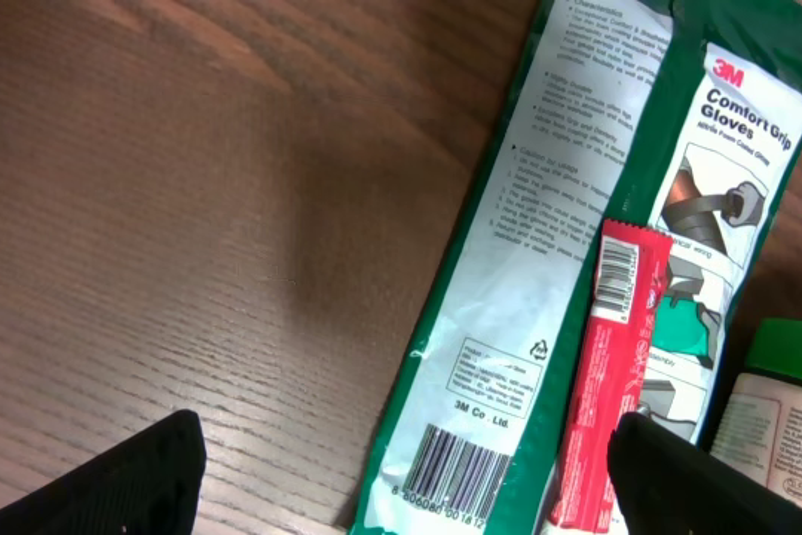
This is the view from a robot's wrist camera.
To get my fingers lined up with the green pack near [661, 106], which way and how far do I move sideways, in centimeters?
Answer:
11cm right, approximately.
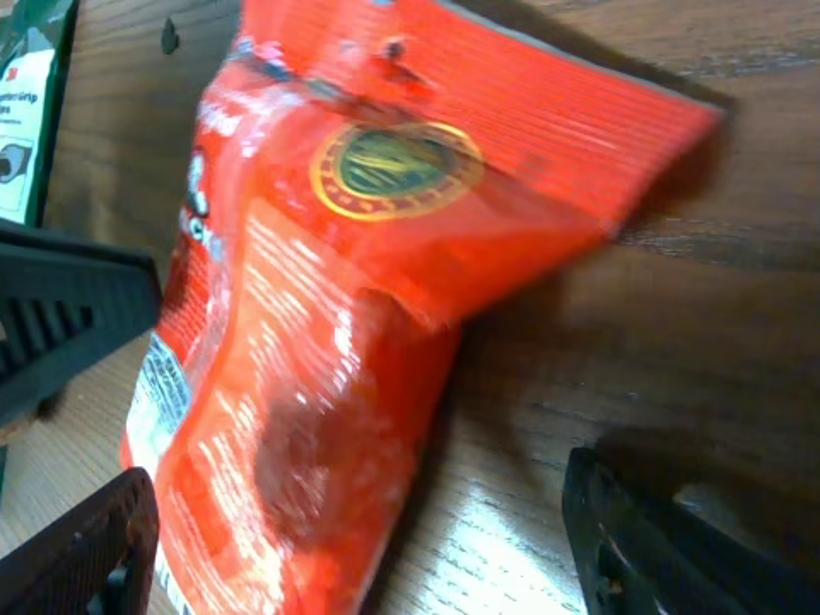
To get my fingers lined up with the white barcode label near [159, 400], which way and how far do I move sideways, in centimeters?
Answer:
4cm left, approximately.
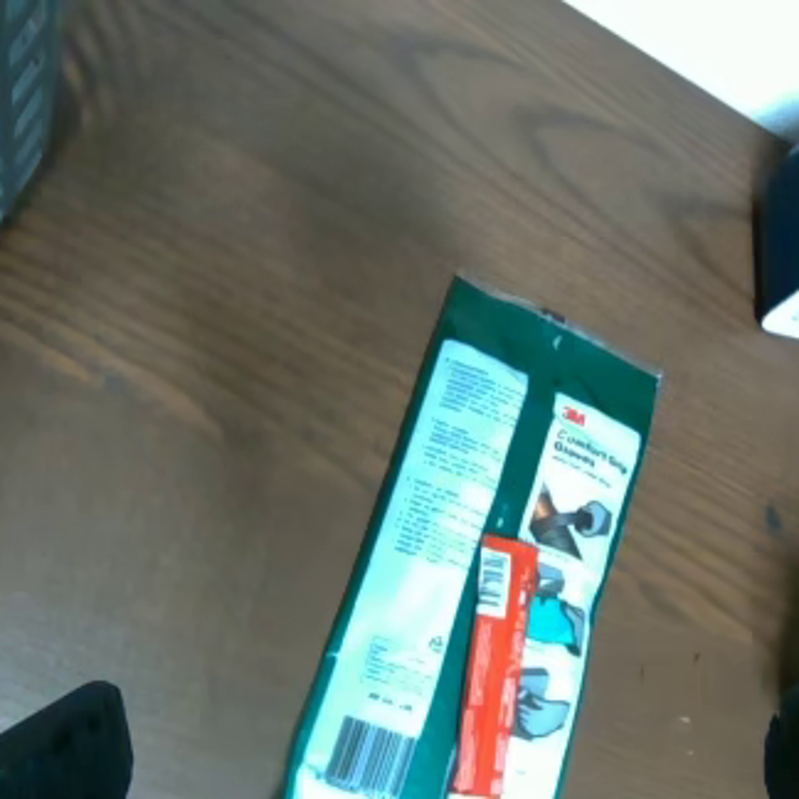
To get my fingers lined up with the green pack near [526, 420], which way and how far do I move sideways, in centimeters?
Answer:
4cm right, approximately.
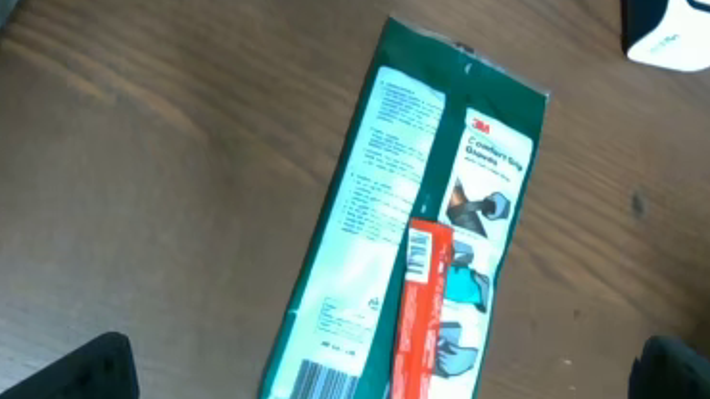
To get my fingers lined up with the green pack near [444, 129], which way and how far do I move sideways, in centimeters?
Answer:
4cm right, approximately.
